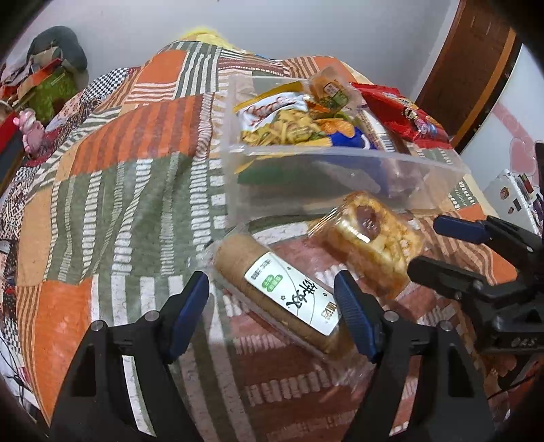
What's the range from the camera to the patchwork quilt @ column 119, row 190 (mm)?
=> ~167 mm
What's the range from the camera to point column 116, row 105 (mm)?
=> ~319 mm
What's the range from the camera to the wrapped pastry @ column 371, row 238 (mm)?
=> ~132 mm
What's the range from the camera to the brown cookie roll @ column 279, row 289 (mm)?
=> ~112 mm
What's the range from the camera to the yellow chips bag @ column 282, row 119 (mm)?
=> ~133 mm
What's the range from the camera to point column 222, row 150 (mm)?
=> ~111 mm
